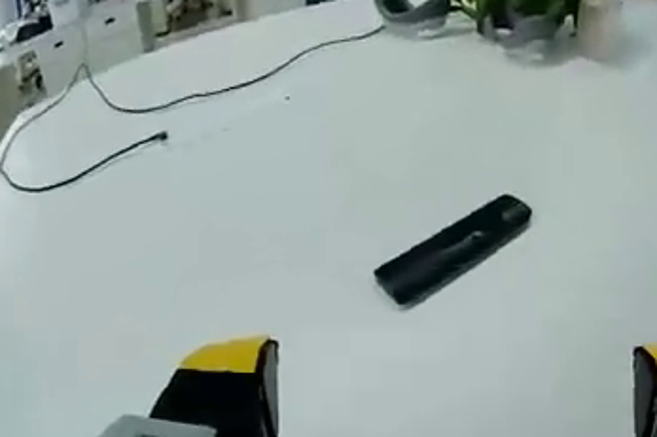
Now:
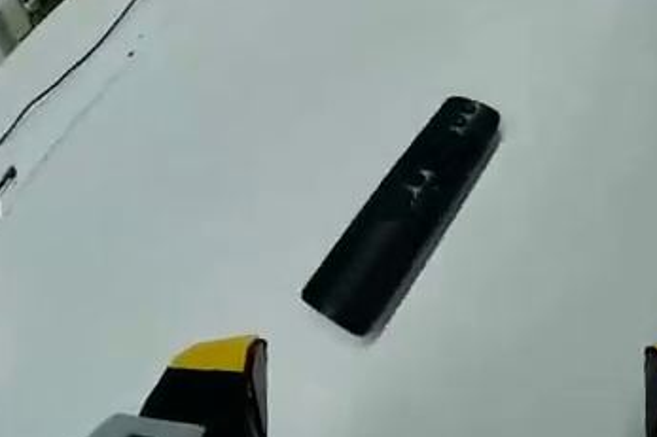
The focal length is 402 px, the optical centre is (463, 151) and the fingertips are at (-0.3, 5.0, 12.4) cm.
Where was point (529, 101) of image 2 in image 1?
[562, 205]
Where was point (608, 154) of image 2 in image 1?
[601, 251]
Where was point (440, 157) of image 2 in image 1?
[485, 225]
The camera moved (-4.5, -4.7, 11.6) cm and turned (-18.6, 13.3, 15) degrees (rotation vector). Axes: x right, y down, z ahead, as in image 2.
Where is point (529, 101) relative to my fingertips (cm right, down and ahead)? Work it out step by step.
Match in image 1: (562, 205)
Lens distortion: small
Corrected for the turn = (562, 205) rotated by (18.6, -13.3, -15) degrees = (461, 59)
Shift in x = 461 - 529 = -68 px
Pixels from centre = 461 - 463 = -2 px
Depth = (focal length × move right - pixels from centre × move ahead) / shift = (402 × (-4.5) - (-2) × 11.6) / (-68) = (-1809 - (-23.2)) / (-68) = -1785.8 / (-68) = 26.3 cm
Right of the camera = (x - centre x) × depth / focal length = (529 - 463) × 26.3 / 402 = 4.3 cm
Down from the camera = (y - centre y) × depth / focal length = (101 - 151) × 26.3 / 402 = -3.3 cm
From the fingertips = (right, down, depth) - fingertips = (4.3, -3.3, 26.3) - (-0.3, 5.0, 12.4) = (4.6, -8.3, 13.9) cm
Is that point where the fingertips would close? no
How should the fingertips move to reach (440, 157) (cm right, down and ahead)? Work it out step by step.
Match in image 1: (485, 225)
Lens distortion: small
Corrected for the turn = (485, 225) rotated by (18.6, -13.3, -15) degrees = (393, 98)
Shift in y = 98 - 157 = -59 px
Pixels from centre = 98 - 151 = -53 px
Depth = (focal length × move down - pixels from centre × move ahead) / shift = (402 × (-4.7) - (-53) × 11.6) / (-59) = (-1889.4 - (-614.8)) / (-59) = -1274.6 / (-59) = 21.6 cm
Right of the camera = (x - centre x) × depth / focal length = (440 - 463) × 21.6 / 402 = -1.2 cm
Down from the camera = (y - centre y) × depth / focal length = (157 - 151) × 21.6 / 402 = 0.3 cm
From the fingertips = (right, down, depth) - fingertips = (-1.2, 0.3, 21.6) - (-0.3, 5.0, 12.4) = (-0.9, -4.7, 9.2) cm
Is that point where the fingertips would close? no
